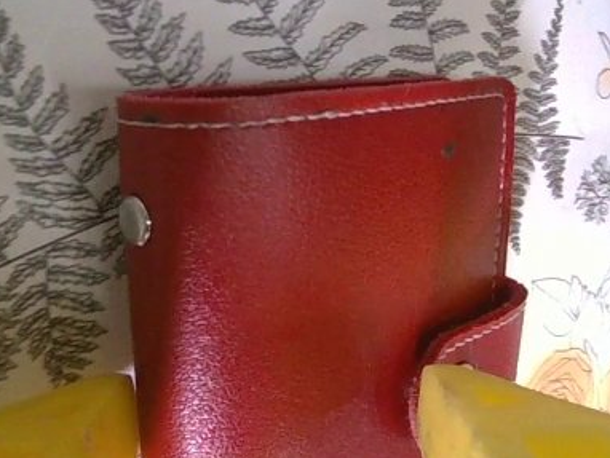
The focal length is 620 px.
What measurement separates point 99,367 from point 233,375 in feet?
0.082

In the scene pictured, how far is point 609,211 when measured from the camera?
0.174 m

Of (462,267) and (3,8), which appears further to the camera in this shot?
(462,267)

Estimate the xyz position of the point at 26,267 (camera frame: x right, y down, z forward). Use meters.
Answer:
(-0.040, 0.005, 0.087)

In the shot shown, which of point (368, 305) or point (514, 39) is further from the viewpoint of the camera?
point (514, 39)

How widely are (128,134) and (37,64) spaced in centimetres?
1.6

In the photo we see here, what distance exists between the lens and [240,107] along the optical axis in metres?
0.076

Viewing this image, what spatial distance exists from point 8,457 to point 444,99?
0.077 meters

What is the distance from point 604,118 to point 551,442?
11.6 cm

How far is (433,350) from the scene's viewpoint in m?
0.103

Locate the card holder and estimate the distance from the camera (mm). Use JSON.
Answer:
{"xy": [312, 318], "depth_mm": 88}

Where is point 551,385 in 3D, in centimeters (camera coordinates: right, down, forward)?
(6.6, 4.2, 17.6)

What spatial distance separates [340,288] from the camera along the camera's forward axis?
8.9 cm

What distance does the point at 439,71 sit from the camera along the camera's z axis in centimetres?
12.6

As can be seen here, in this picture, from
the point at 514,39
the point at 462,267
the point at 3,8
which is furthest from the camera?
the point at 514,39

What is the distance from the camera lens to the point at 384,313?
0.315ft

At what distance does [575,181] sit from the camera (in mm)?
162

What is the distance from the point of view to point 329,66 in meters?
0.110
